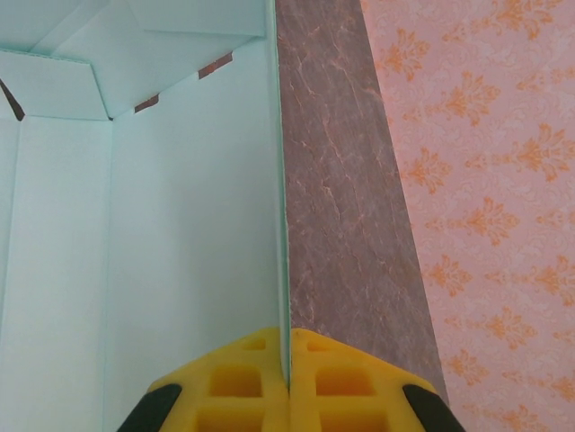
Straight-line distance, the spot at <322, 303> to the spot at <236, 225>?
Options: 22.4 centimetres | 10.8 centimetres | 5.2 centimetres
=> 22.4 centimetres
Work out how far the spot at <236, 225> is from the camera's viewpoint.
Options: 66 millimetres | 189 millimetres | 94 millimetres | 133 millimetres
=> 133 millimetres
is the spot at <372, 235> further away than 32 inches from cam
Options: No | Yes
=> No
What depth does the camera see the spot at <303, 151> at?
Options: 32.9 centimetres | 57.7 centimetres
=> 32.9 centimetres
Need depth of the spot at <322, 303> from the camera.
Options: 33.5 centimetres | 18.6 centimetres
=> 33.5 centimetres
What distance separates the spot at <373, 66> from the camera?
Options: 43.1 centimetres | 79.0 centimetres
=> 43.1 centimetres
